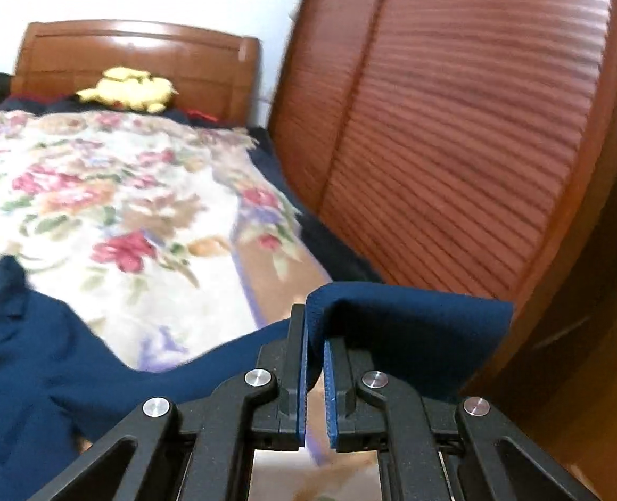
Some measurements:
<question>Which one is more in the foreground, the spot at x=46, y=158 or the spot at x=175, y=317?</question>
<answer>spot at x=175, y=317</answer>
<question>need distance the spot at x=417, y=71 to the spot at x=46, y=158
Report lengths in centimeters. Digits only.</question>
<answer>115.4</answer>
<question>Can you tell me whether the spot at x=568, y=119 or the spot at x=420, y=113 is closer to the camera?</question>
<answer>spot at x=568, y=119</answer>
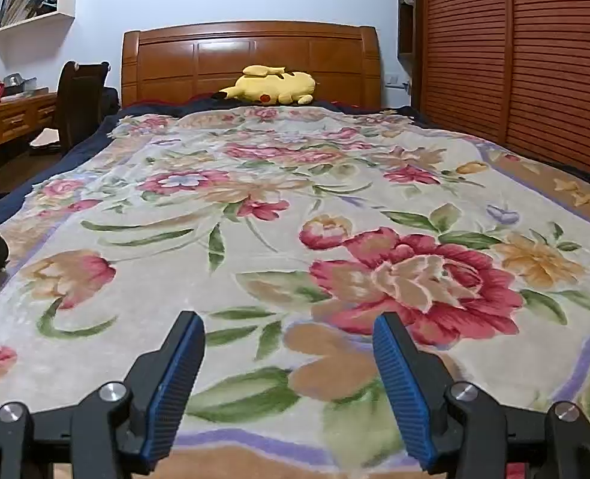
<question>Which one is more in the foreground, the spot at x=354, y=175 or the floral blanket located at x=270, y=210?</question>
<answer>floral blanket located at x=270, y=210</answer>
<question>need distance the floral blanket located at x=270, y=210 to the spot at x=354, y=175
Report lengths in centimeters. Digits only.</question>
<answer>26.8</answer>
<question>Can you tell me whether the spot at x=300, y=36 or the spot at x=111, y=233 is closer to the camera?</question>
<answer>spot at x=111, y=233</answer>
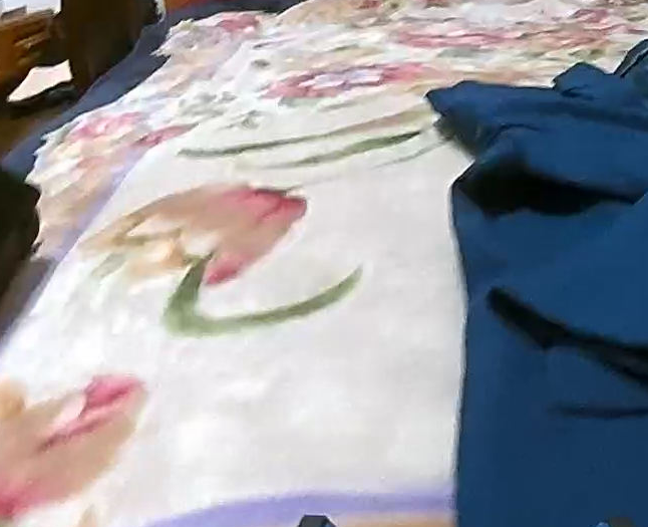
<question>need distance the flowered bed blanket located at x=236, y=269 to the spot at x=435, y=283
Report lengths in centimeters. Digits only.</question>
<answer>10.9</answer>
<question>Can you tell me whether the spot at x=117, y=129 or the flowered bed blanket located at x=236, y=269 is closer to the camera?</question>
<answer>flowered bed blanket located at x=236, y=269</answer>
